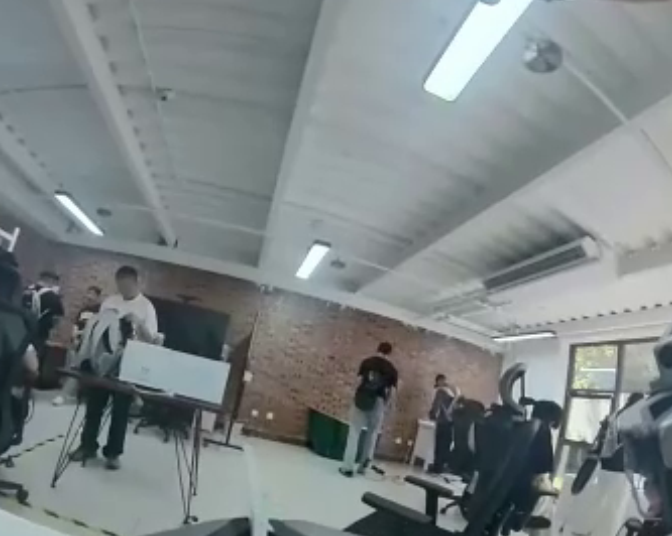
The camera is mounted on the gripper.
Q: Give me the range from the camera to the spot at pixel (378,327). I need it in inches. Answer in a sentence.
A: Measured from the camera, the spot at pixel (378,327) is 209.8in away.
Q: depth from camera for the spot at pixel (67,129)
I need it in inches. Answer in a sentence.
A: Relative to the camera, the spot at pixel (67,129) sits at a depth of 94.5in.
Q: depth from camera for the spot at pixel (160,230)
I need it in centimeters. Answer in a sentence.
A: The distance between the lens and the spot at pixel (160,230) is 408.0cm.
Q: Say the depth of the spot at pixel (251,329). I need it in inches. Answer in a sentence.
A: In camera coordinates, the spot at pixel (251,329) has a depth of 181.2in.
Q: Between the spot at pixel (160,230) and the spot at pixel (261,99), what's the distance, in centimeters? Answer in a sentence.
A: The spot at pixel (261,99) lies at a distance from the spot at pixel (160,230) of about 274.0cm.
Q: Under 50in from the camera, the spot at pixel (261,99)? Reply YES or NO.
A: NO
